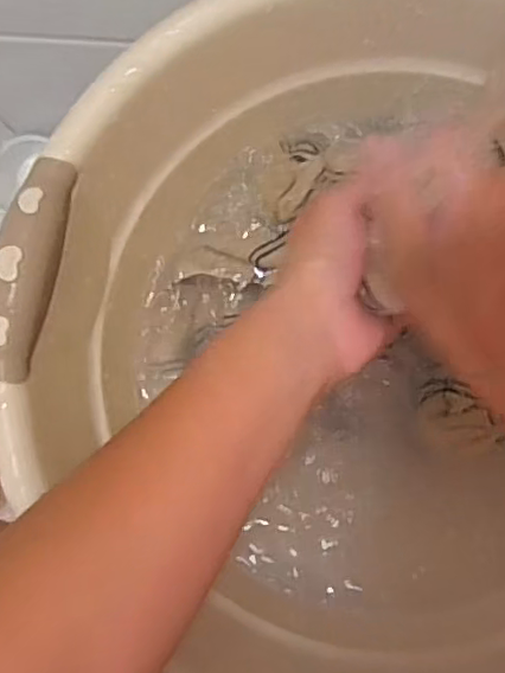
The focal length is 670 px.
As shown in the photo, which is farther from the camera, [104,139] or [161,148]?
[161,148]

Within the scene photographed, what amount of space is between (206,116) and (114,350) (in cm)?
15.7

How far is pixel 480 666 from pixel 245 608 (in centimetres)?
14.1

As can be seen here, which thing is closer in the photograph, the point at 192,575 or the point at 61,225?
the point at 192,575

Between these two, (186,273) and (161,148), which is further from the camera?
(186,273)

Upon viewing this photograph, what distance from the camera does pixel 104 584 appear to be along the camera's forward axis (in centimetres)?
25.2

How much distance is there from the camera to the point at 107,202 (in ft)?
1.303

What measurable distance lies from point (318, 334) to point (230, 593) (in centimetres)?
20.9

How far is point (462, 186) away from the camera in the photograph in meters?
0.282

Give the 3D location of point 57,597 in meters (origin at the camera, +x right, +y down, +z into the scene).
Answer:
(-0.068, 0.092, 0.247)

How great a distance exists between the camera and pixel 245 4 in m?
0.363

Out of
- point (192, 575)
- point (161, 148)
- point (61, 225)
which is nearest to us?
point (192, 575)

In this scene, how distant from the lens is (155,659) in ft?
0.868

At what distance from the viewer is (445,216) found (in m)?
0.286

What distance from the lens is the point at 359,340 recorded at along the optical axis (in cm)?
31.2

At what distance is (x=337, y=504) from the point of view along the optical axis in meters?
0.449

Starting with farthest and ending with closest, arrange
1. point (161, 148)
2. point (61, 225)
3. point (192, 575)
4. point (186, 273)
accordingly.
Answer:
point (186, 273)
point (161, 148)
point (61, 225)
point (192, 575)

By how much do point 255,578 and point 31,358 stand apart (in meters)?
0.200

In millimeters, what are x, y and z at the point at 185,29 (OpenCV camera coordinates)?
(-34, -163, 359)

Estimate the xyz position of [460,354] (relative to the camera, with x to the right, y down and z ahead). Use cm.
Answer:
(9.3, 0.8, 29.1)

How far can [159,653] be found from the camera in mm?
265

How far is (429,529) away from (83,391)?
0.236 meters

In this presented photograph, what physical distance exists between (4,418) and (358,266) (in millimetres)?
194
